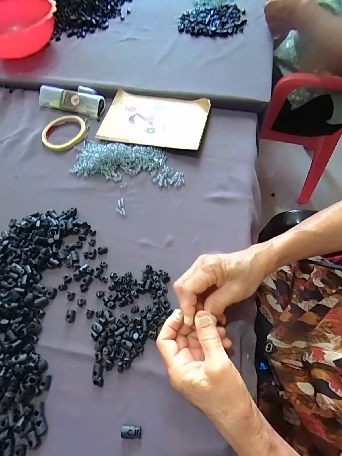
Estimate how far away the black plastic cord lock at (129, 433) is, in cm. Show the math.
Edges: (120, 432), (141, 432)
Physical size ~ 2.3 cm
Size in pixels = 141 - 120 = 21 px
Focal length ~ 230 px
Distance = focal length * physical size / size in pixels = 230 * 2.3 / 21 = 25.2 cm
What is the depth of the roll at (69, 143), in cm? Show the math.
Edges: (41, 133), (86, 133)
Physical size ~ 9.3 cm
Size in pixels = 86 - 41 = 45 px
Distance = focal length * physical size / size in pixels = 230 * 9.3 / 45 = 47.5 cm
